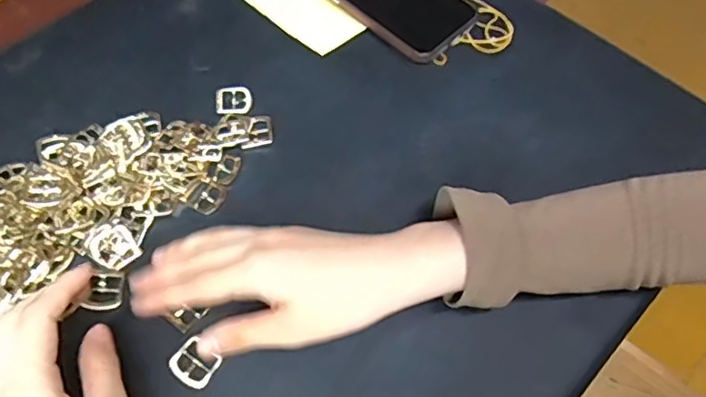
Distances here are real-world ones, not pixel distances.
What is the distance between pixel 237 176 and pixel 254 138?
3.2cm

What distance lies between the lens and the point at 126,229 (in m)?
0.38

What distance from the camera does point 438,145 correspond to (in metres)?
0.45

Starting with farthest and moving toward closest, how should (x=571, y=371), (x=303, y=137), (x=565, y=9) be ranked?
(x=565, y=9)
(x=303, y=137)
(x=571, y=371)

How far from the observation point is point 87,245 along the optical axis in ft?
1.23

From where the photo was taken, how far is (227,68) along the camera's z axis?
0.47 m

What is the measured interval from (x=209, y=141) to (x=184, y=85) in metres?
0.07

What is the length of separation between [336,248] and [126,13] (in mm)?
303

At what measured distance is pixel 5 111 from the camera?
0.44 meters

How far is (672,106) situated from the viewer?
470 mm

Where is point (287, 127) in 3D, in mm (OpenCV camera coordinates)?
(-49, -54, 444)

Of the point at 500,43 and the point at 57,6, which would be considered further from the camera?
the point at 57,6

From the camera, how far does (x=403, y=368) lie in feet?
1.13

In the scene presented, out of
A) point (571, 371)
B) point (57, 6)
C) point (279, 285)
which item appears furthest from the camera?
point (57, 6)

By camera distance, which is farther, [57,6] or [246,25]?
[57,6]

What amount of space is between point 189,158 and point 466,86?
0.22 m

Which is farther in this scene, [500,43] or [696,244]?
[500,43]

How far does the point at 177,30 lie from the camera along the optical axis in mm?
488

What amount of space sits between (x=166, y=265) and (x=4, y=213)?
0.395 ft

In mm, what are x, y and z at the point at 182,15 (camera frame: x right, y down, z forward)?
(-144, -155, 497)

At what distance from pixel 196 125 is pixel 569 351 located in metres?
0.30

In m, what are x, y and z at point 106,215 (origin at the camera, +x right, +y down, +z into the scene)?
(-0.164, 0.011, 0.390)

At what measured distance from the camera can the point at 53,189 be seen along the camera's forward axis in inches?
15.51
